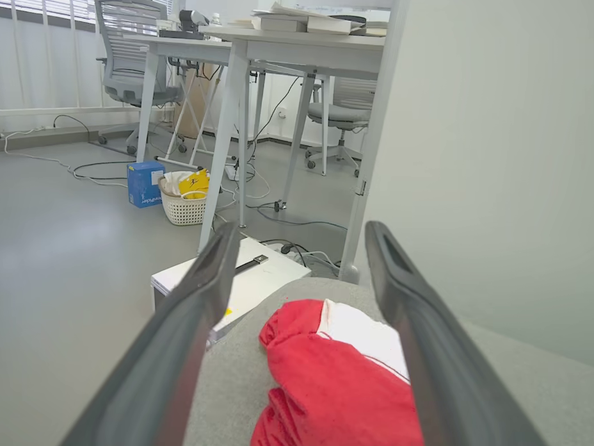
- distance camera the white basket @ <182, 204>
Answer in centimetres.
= 134.8
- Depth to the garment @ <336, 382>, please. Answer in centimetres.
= 24.1
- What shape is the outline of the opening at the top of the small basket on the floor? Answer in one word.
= Round
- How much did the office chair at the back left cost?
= The photo can't show what the chair cost.
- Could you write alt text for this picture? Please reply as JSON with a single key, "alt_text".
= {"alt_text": "View between two gripper fingers of a bundle of red and white cloth on a grey surface, with office desks, chairs and cables on the floor behind."}
